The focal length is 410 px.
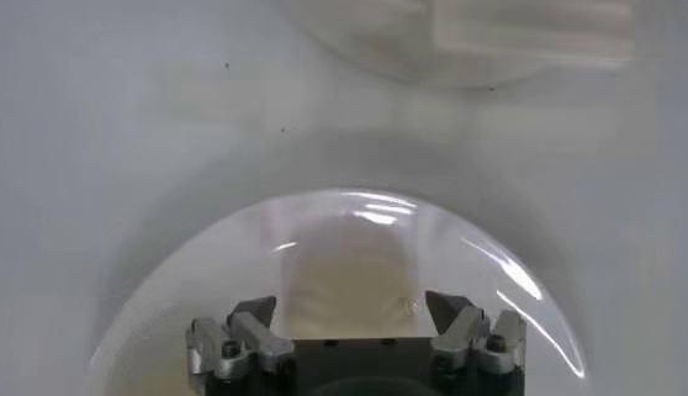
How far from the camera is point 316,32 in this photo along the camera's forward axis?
0.29m

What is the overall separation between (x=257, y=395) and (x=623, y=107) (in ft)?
1.04

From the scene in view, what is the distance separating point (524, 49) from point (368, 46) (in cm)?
11.4

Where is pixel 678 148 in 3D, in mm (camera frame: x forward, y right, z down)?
(300, 247, -36)

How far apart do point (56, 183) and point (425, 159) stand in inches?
9.70

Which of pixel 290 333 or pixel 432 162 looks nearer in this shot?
pixel 290 333

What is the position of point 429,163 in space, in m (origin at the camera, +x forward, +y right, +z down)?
(0.284, 0.059, -0.024)

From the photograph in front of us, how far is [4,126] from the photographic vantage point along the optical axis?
0.870 feet

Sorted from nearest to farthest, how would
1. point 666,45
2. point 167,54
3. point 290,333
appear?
point 290,333 → point 167,54 → point 666,45

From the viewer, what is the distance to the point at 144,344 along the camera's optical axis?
0.767 feet

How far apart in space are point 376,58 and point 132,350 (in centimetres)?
24.5

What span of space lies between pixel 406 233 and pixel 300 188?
0.08 metres

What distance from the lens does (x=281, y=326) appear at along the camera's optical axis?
0.25m

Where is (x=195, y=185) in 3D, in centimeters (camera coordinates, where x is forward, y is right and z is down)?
(26.9, -9.9, -0.8)

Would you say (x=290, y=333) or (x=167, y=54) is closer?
(x=290, y=333)

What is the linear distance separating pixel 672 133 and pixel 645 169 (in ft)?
0.12

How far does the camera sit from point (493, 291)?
25.7cm

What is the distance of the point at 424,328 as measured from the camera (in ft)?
0.85

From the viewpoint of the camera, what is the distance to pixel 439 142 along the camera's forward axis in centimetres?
28.7

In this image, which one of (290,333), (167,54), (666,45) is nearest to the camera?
(290,333)

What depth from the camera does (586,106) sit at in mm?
300

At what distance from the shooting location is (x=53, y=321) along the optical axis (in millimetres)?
250

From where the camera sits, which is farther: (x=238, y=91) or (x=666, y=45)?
(x=666, y=45)
